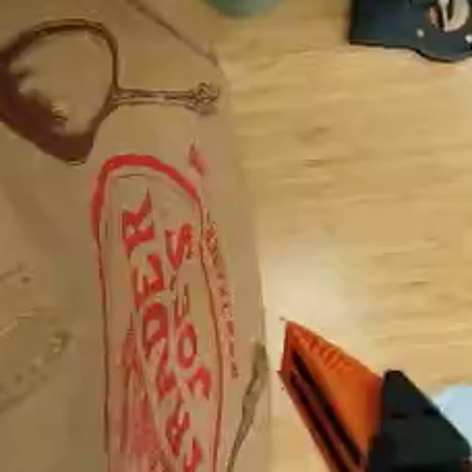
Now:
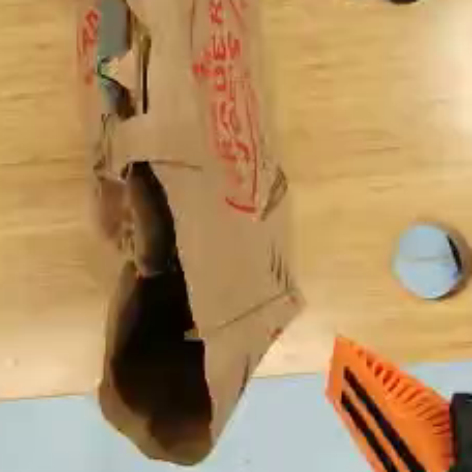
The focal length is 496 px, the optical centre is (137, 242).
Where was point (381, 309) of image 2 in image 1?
out of view
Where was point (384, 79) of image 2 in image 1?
[412, 181]
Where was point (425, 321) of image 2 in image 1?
out of view
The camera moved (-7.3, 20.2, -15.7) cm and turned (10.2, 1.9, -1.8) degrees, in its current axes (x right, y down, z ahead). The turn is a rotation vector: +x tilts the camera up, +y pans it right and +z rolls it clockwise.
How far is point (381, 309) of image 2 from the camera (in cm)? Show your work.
In image 1: out of view, so can't triangulate
Depth ≈ 50.5 cm
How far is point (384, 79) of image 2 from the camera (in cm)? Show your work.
In image 1: (412, 181)
Lens distortion: small
With the camera's turn undone = (412, 181) rotated by (-10.2, -1.9, 1.8) degrees = (390, 278)
Shift in y = 278 − 79 = 199 px
Pixels from centre = 278 − 242 = 36 px
Depth = (focal length × move down − pixels from centre × move ahead) / shift = (496 × 20.2 − 36 × (-15.7)) / 199 = (10019.2 − (-565.2)) / 199 = 10584.4 / 199 = 53.2 cm
